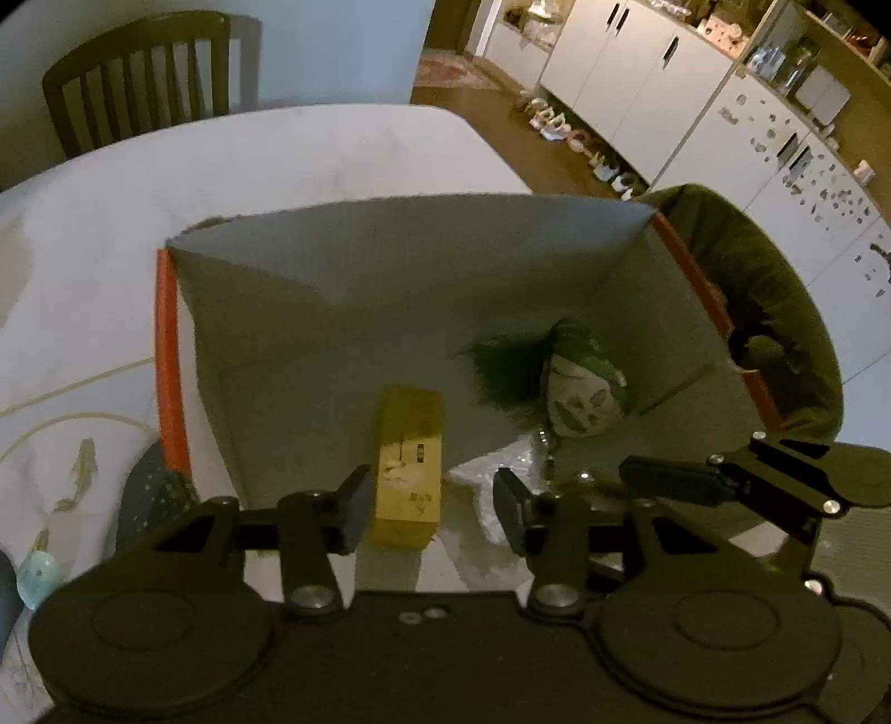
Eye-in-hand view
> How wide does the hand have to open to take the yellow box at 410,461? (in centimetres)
roughly 3.0 cm
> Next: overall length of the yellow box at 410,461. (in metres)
roughly 0.083 m
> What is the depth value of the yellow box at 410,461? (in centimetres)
roughly 19.8 cm
